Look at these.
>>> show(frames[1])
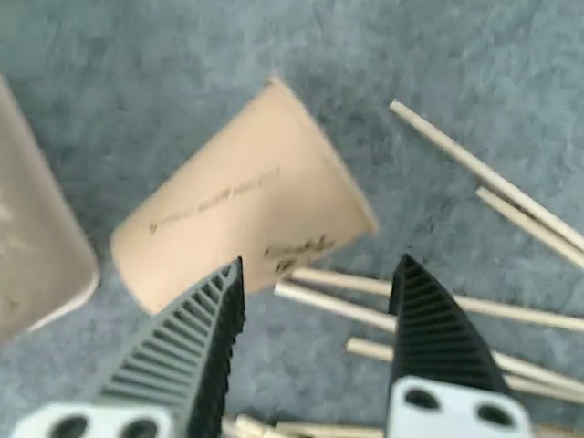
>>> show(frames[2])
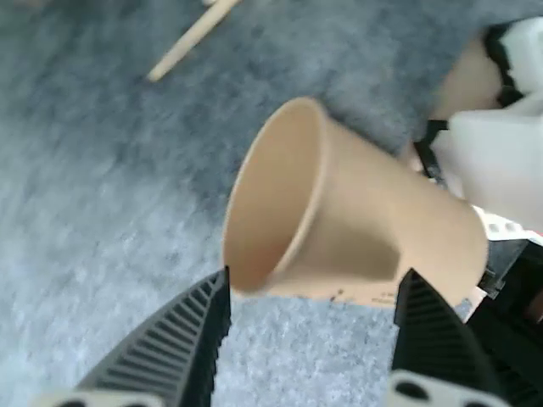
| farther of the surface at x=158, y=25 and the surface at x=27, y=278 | surface at x=27, y=278 |
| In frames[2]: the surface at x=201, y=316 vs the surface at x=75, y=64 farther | surface at x=75, y=64 |
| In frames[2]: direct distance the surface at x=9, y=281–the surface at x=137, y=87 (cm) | 11.3 |
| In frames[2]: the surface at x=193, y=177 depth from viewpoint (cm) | 18.0 |
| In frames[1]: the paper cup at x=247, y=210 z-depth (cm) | 14.4 |
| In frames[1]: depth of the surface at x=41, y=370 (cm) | 20.2 |
